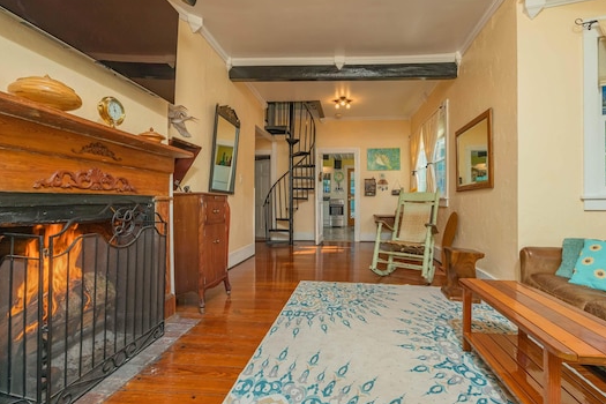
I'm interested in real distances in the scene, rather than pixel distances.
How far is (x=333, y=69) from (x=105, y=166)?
288cm

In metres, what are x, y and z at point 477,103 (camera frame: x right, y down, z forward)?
(1.88, -1.06, 2.79)

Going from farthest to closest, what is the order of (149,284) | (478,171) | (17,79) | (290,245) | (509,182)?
(290,245) → (478,171) → (509,182) → (149,284) → (17,79)

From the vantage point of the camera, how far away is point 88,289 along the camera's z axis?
58.2 inches

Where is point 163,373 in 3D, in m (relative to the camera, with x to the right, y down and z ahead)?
(-0.69, 0.86, 1.50)

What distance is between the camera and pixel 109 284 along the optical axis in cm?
155

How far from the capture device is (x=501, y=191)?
235 cm

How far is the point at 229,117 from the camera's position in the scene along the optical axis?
11.3 ft

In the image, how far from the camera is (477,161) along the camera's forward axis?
2.80 meters

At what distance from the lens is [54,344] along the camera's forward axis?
138 centimetres

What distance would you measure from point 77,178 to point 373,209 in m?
5.26

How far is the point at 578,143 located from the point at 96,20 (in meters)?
3.24

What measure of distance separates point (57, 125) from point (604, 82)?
135 inches

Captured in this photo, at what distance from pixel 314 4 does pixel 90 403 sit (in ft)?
10.2

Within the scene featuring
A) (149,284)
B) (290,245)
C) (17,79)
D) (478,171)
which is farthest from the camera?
(290,245)

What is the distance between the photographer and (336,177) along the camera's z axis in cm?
884

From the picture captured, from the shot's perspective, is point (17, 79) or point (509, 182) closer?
point (17, 79)

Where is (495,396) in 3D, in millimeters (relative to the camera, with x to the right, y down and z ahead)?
(852, 852, 1170)

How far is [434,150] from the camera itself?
423cm

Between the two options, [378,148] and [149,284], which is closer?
[149,284]

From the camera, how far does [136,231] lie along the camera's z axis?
1711mm

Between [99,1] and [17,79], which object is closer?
[17,79]

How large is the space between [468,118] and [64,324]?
375cm
